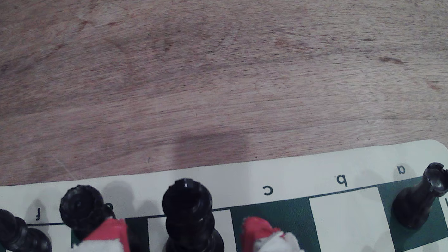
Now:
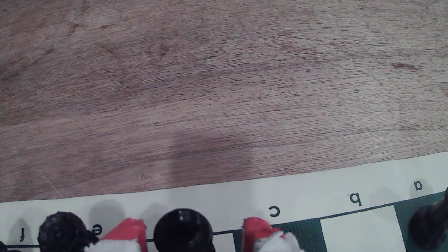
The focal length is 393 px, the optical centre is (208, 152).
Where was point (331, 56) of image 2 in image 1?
[321, 50]
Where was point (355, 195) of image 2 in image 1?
[341, 177]
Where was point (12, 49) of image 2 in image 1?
[24, 44]
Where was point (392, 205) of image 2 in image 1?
[376, 187]
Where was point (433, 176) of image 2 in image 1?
[416, 161]
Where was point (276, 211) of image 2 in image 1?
[269, 190]
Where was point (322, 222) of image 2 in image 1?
[311, 200]
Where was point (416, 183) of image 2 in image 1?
[400, 167]
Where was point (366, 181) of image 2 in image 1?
[352, 164]
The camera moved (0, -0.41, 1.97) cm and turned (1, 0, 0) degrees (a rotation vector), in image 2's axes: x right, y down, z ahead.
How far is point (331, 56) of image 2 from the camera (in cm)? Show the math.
Match in image 1: (321, 50)
Lens distortion: too large to triangulate
Depth ≈ 21.3 cm
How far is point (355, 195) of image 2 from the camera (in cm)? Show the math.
Match in image 1: (341, 177)
Lens distortion: too large to triangulate
Depth ≈ 16.4 cm
